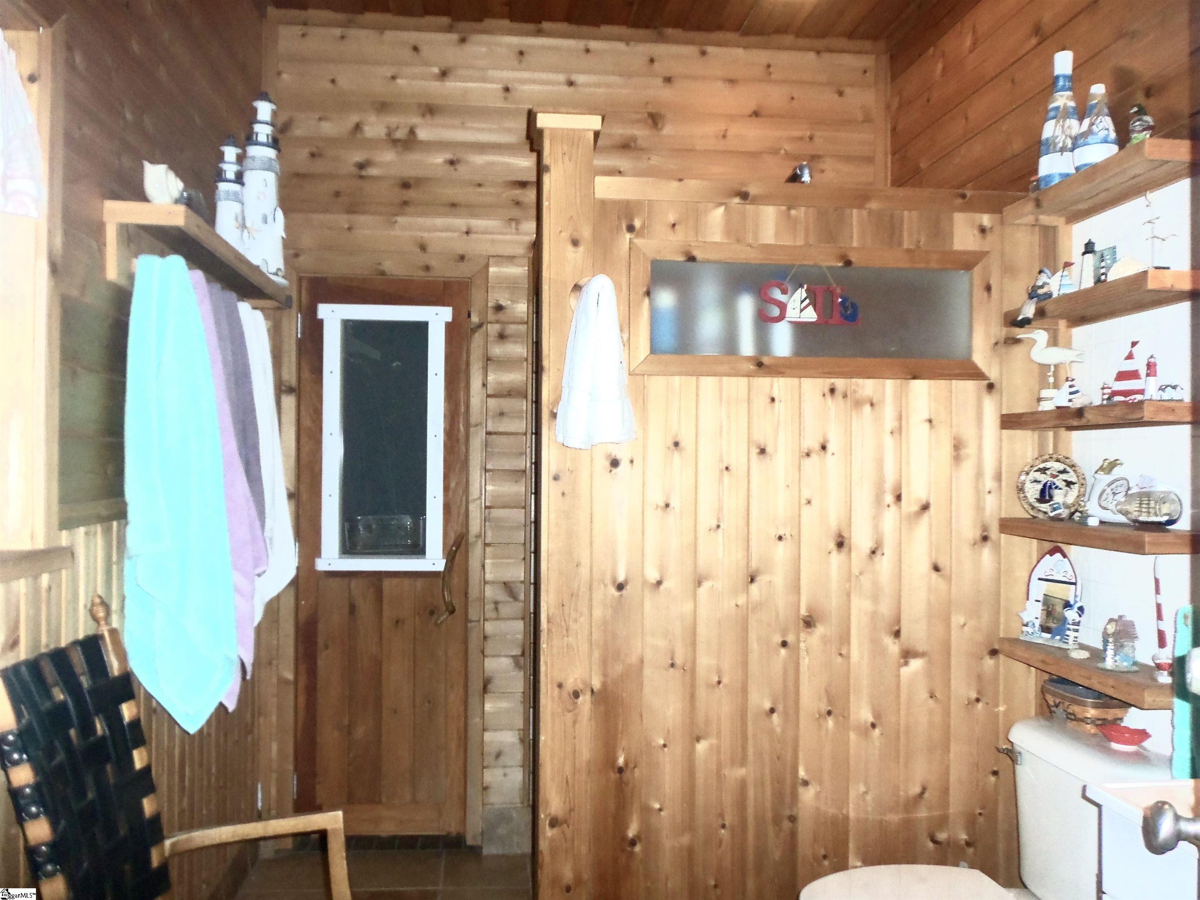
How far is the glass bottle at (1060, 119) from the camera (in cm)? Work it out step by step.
Edges: (1067, 50), (1052, 185)
True size ≈ 32.5 cm
Apparent size = √((1067 - 1052)² + (185 - 50)²) = 136 px
Focal length ≈ 970 px
Depth = focal length × true size / apparent size = 970 × 32.5 / 136 = 231.8 cm
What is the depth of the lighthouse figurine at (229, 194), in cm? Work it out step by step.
Edges: (230, 136), (230, 244)
True size ≈ 29.0 cm
Apparent size = 244 - 136 = 108 px
Depth = focal length × true size / apparent size = 970 × 29.0 / 108 = 260.5 cm
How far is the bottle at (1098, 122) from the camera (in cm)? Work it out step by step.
Edges: (1091, 86), (1108, 157)
True size ≈ 16.4 cm
Apparent size = √((1108 - 1091)² + (157 - 86)²) = 73 px
Depth = focal length × true size / apparent size = 970 × 16.4 / 73 = 217.9 cm
